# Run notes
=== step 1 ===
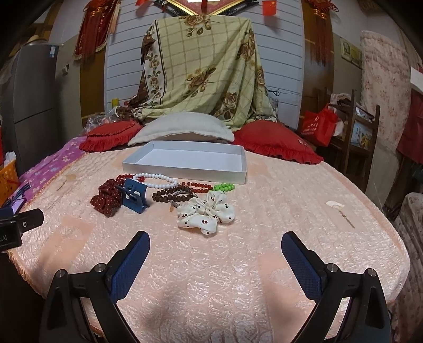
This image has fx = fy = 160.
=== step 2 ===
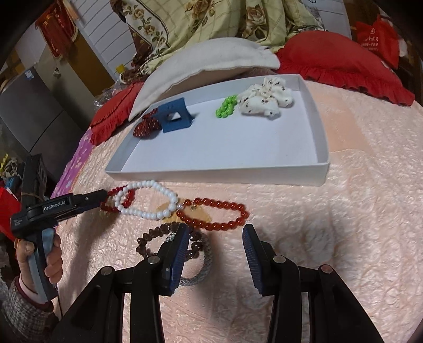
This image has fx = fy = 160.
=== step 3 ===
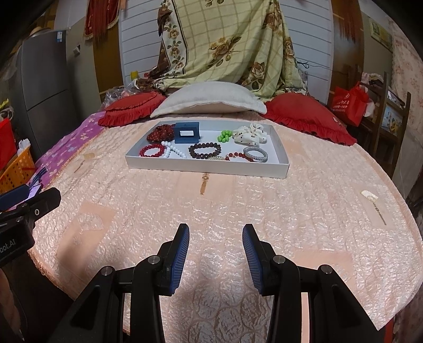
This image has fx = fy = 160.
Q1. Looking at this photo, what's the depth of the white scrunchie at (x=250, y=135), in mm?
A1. Approx. 366 millimetres.

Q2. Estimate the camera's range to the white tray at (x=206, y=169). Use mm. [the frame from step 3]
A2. Approx. 307 millimetres.

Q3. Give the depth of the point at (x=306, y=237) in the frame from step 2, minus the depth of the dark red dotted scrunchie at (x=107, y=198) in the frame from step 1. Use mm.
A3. -142 millimetres.

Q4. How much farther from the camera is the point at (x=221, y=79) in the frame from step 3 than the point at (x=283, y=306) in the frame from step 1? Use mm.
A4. 668 millimetres.

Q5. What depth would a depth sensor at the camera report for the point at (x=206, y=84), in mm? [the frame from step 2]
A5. Approx. 336 millimetres.

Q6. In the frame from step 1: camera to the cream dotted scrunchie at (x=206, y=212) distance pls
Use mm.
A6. Approx. 265 millimetres.

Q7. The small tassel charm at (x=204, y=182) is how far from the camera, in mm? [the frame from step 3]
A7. Approx. 291 millimetres.

